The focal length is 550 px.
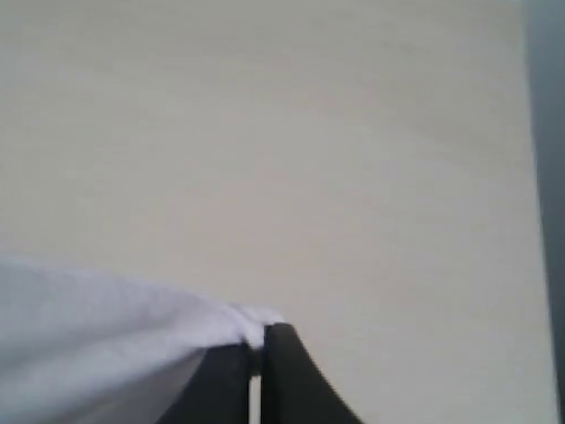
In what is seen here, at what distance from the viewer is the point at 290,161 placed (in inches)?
9.70

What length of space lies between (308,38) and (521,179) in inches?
5.07

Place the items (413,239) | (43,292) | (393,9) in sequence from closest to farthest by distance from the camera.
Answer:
(43,292), (413,239), (393,9)

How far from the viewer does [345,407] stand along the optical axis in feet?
0.277

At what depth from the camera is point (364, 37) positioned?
1.006ft

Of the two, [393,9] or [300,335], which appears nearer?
[300,335]

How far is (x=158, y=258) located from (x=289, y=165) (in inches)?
2.92

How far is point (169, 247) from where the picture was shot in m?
0.210

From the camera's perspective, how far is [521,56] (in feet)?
1.062

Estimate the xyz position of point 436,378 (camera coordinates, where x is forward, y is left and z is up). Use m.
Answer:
(0.203, -0.055, -0.060)

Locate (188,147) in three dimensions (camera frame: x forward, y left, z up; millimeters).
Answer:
(239, 41, 28)

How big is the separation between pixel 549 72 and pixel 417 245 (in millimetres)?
222

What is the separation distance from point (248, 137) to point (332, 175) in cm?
4.2

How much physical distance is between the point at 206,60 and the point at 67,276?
13.1 cm

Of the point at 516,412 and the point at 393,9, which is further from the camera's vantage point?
the point at 393,9

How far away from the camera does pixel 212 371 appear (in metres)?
0.093

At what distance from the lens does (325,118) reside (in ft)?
0.872

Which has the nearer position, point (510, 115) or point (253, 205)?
point (253, 205)

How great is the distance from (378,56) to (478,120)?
0.062 meters

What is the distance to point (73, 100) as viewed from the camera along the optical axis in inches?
9.50

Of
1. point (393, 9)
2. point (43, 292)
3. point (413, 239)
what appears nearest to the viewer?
point (43, 292)

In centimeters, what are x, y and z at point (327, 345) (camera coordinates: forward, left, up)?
(20.1, -1.6, -4.8)

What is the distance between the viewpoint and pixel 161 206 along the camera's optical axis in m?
0.219
